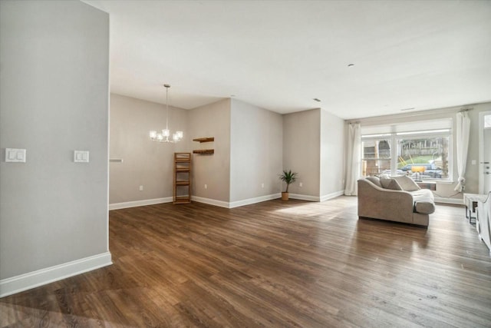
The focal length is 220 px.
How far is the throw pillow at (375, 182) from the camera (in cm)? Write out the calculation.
Edges: (366, 177), (382, 187)
Real size ≈ 41.2 cm
Apparent size = √((382 − 366)² + (187 − 177)²) = 19 px
Depth = focal length × real size / apparent size = 220 × 41.2 / 19 = 477.1 cm
